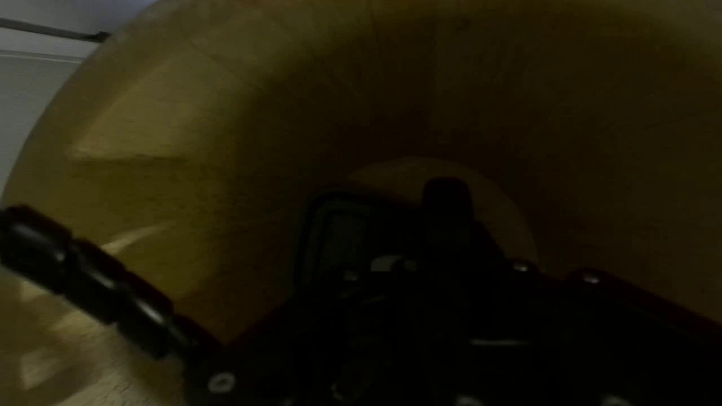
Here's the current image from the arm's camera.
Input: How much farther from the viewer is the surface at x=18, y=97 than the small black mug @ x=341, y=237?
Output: 8.3 inches behind.
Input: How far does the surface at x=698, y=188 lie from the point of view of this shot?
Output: Looks like 5.6 inches.
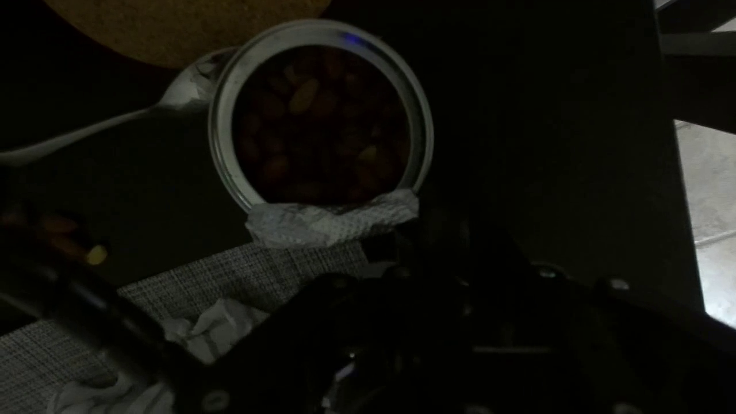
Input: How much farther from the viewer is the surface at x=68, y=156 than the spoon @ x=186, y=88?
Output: 1.5 inches behind.
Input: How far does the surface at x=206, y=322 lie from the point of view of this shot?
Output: Looks like 10.2 inches.
